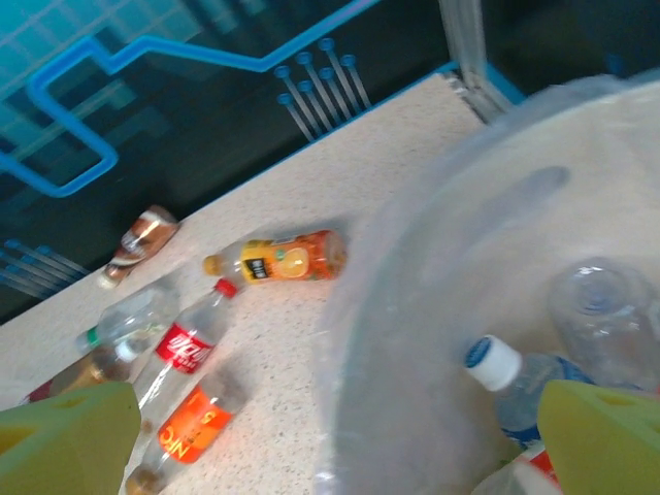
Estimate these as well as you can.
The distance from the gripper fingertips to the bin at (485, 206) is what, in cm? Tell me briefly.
About 13.9 cm.
